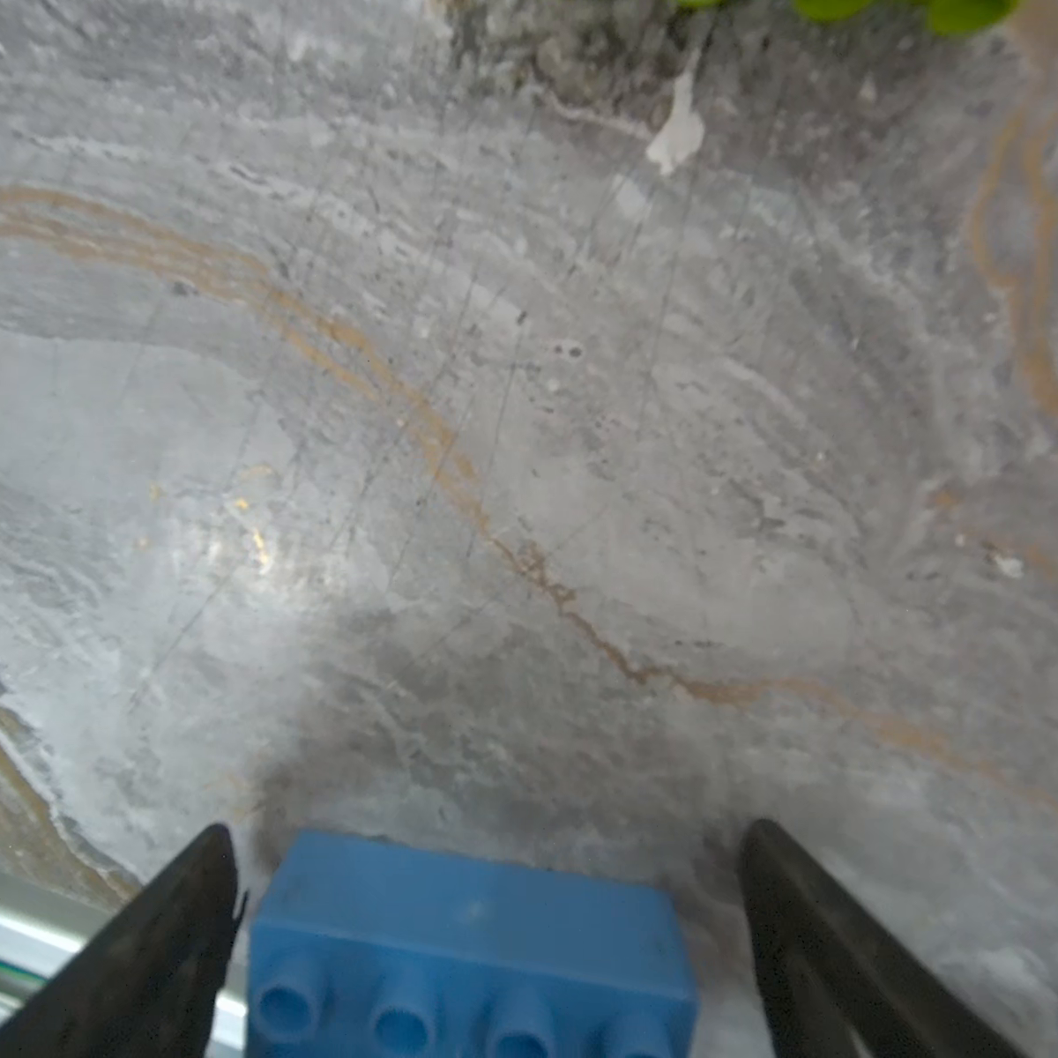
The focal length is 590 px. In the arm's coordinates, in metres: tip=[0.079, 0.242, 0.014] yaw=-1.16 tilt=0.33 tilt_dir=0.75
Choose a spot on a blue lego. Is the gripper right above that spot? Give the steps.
Blue lego: pixel (412, 953)
Going straight down, the gripper lands at: (478, 855)
Offset right in the picture ≈ -0.007 m
Offset up in the picture ≈ -0.004 m
Picture right, in the arm's axes = (cos(yaw), sin(yaw)) = (cos(-1.16), sin(-1.16)) = (0.399, -0.917)
Picture up, in the arm's axes = (-sin(yaw), cos(yaw)) = (0.917, 0.399)
Move = offset right × picture right + offset up × picture up = -0.007 × (0.399, -0.917) + (-0.004) × (0.917, 0.399) = (-0.006, 0.005) m
Target = tip + move = (0.079, 0.242) + (-0.006, 0.005) = (0.073, 0.247) m
Length of the move = √((-0.006)² + 0.005²) = 0.008 m
Lined up (within 0.02 m)? 0.008 < 0.02, so yes
